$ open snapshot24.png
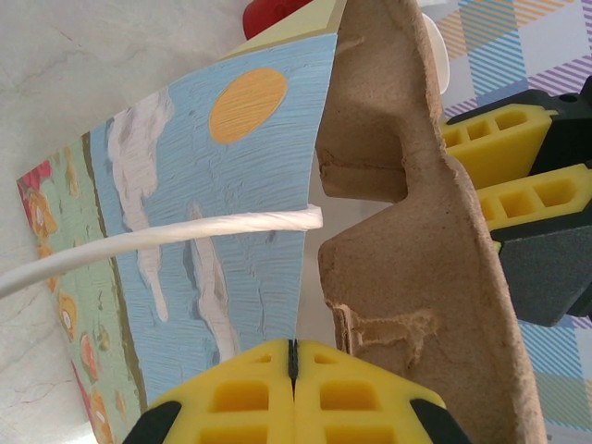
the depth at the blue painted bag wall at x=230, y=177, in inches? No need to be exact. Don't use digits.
Five inches.

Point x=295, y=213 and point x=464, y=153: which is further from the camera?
Point x=464, y=153.

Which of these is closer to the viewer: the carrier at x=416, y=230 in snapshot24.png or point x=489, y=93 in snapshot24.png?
The carrier at x=416, y=230 in snapshot24.png.

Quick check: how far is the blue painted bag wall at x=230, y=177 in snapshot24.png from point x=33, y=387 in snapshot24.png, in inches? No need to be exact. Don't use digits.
Eleven inches.

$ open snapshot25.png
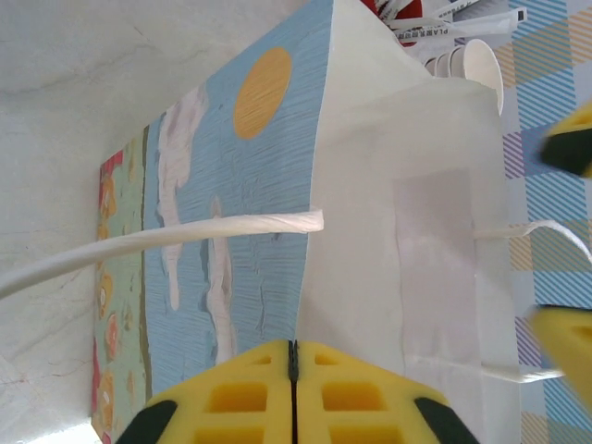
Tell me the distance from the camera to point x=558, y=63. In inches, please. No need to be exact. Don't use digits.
Twenty-five inches.

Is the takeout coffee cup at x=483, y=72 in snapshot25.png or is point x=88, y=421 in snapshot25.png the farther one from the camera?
The takeout coffee cup at x=483, y=72 in snapshot25.png.

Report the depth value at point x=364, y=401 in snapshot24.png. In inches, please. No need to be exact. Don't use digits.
Three inches.

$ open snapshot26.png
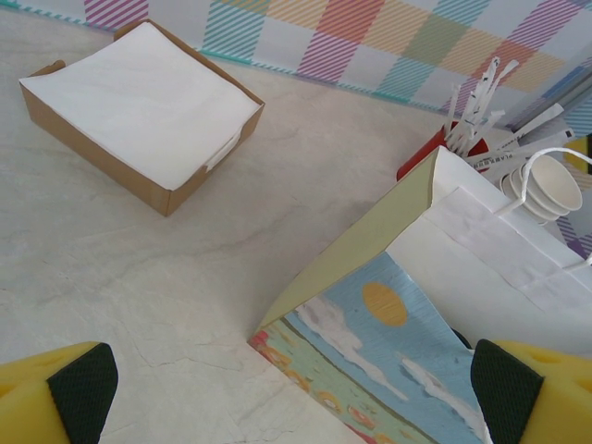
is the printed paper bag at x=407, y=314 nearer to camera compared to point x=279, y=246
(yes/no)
Yes.

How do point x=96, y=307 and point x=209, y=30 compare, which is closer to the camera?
Point x=96, y=307.

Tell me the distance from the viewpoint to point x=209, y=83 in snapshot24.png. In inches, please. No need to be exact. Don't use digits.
Five inches.

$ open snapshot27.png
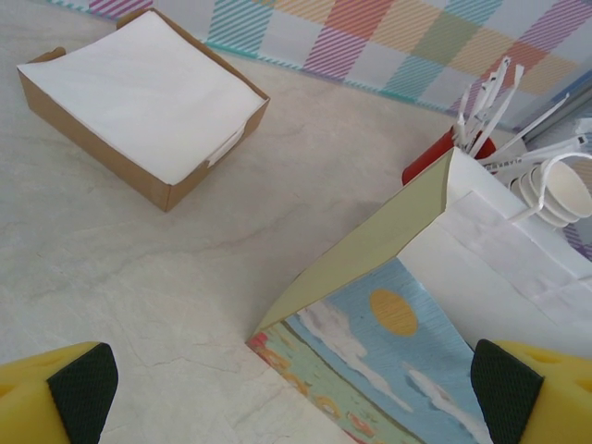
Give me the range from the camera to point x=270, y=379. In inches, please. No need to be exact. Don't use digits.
Fifteen inches.

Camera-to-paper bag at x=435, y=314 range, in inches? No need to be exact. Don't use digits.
Seven inches.

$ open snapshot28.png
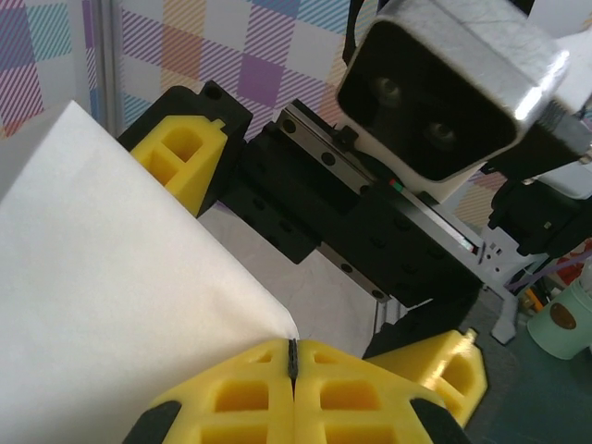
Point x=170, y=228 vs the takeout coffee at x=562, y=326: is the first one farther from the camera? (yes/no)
No.

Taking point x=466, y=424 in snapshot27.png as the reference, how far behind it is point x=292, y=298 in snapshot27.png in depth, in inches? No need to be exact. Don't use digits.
Five inches.

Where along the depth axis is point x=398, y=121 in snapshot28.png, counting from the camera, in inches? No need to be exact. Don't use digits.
Four inches.

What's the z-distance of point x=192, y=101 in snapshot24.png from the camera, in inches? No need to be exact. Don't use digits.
Five inches.

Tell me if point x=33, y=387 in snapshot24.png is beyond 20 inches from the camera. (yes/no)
No.

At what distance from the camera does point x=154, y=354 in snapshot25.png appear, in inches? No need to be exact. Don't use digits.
Seven inches.

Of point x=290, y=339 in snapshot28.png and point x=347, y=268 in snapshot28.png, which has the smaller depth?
Point x=290, y=339 in snapshot28.png.

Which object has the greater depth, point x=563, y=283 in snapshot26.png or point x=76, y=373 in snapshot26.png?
Point x=563, y=283 in snapshot26.png.

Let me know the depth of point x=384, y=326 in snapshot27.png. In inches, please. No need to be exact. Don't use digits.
Eight inches.

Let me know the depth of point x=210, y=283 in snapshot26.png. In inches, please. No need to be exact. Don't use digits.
Seventeen inches.

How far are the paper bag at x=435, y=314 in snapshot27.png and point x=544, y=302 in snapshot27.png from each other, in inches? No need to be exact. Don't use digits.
Six inches.

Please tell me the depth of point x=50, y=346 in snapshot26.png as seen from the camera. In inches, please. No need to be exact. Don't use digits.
Thirteen inches.

